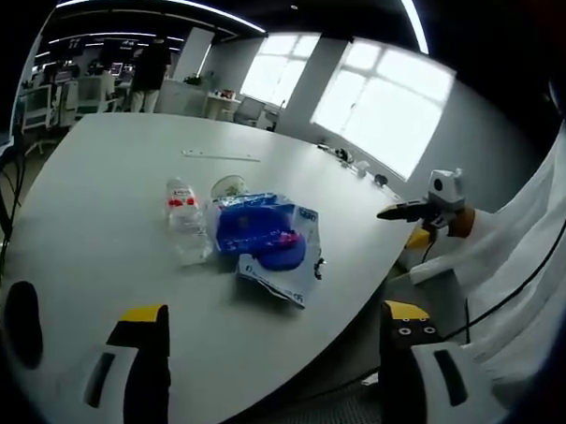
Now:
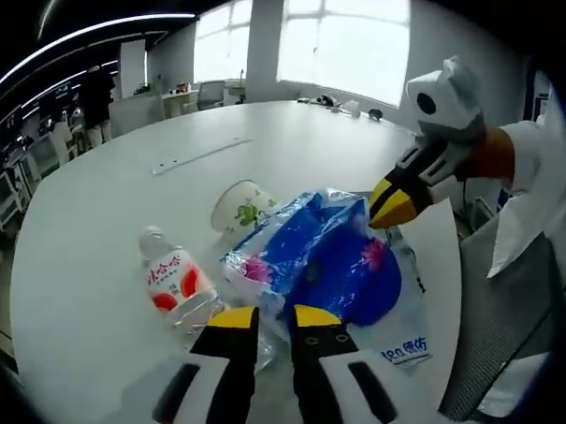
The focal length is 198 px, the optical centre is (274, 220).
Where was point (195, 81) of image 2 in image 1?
[241, 93]
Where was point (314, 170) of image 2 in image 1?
[290, 195]
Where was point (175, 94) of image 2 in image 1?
[219, 96]
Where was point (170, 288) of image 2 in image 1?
[181, 199]
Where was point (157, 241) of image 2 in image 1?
[179, 184]
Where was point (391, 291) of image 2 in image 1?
[291, 262]
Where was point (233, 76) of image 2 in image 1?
[274, 102]
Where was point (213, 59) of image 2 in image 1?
[264, 79]
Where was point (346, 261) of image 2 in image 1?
[268, 227]
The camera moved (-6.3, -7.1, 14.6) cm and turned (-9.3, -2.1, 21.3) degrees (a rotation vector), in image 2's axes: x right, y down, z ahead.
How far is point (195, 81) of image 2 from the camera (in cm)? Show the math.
Same point in image 1: (241, 93)
Lens distortion: too large to triangulate
Depth ≈ 335.5 cm
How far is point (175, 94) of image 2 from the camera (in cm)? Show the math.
Same point in image 1: (219, 96)
Lens distortion: too large to triangulate
Depth ≈ 254.1 cm
